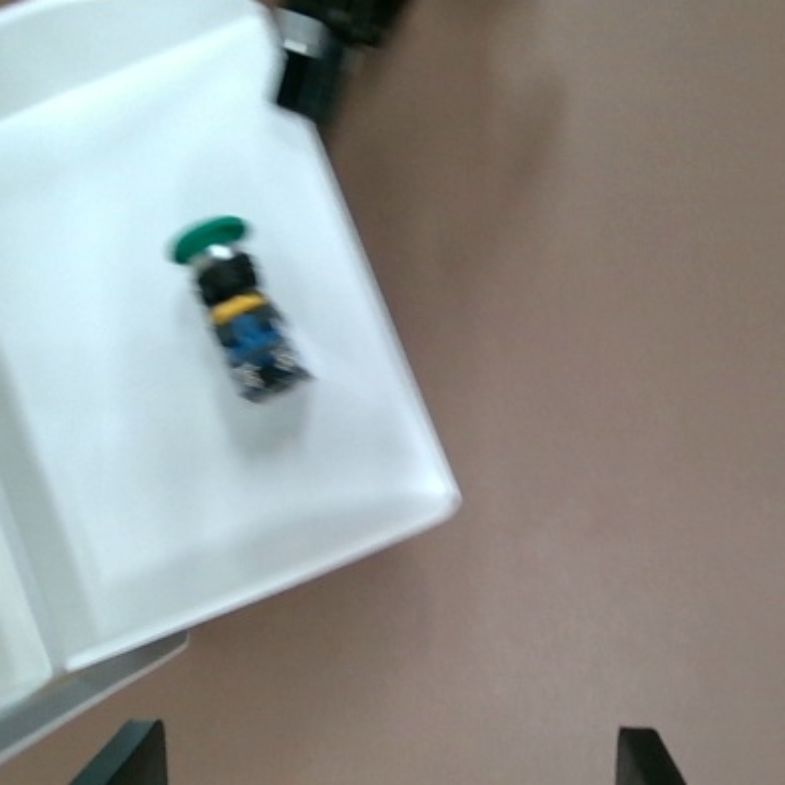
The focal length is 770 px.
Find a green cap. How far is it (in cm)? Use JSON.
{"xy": [216, 232], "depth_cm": 33.7}
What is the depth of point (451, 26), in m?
0.45
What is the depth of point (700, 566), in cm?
43.5
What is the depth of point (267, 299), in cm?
33.9
